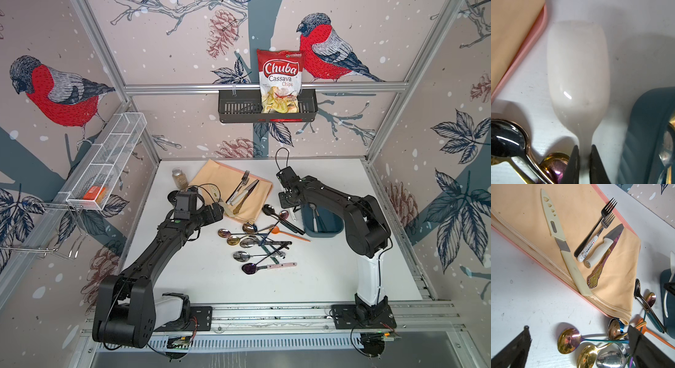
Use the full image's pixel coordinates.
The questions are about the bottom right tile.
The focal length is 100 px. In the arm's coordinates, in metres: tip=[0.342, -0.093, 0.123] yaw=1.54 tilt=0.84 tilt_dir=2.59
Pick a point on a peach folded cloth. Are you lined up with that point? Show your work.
Peach folded cloth: pixel (522, 214)
Where the gripper would land if it went straight down: (550, 316)
Error right in the image ≈ -0.064 m
Error up in the image ≈ 0.173 m
Image right, in the arm's axes = (cos(yaw), sin(yaw)) = (cos(1.54), sin(1.54)) = (0.031, 1.000)
Image up, in the arm's axes = (-sin(yaw), cos(yaw)) = (-1.000, 0.031)
Move = error right * image right + error up * image up = -0.064 * (0.031, 1.000) + 0.173 * (-1.000, 0.031) = (-0.175, -0.059) m
Goal = tip + move = (0.342, -0.093) + (-0.175, -0.059) = (0.167, -0.152) m
Length of the move = sqrt((-0.175)^2 + (-0.059)^2) = 0.185 m
Lined up (within 0.02 m)? 0.185 >= 0.02, so no
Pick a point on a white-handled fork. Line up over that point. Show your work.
White-handled fork: pixel (588, 249)
Where the gripper would land if it went straight down: (550, 316)
Error right in the image ≈ 0.072 m
Error up in the image ≈ 0.132 m
Image right, in the arm's axes = (cos(yaw), sin(yaw)) = (cos(1.54), sin(1.54)) = (0.031, 1.000)
Image up, in the arm's axes = (-sin(yaw), cos(yaw)) = (-1.000, 0.031)
Move = error right * image right + error up * image up = 0.072 * (0.031, 1.000) + 0.132 * (-1.000, 0.031) = (-0.130, 0.076) m
Goal = tip + move = (0.342, -0.093) + (-0.130, 0.076) = (0.212, -0.017) m
Length of the move = sqrt((-0.130)^2 + 0.076^2) = 0.151 m
Lined up already (within 0.02 m)? 0.151 >= 0.02, so no
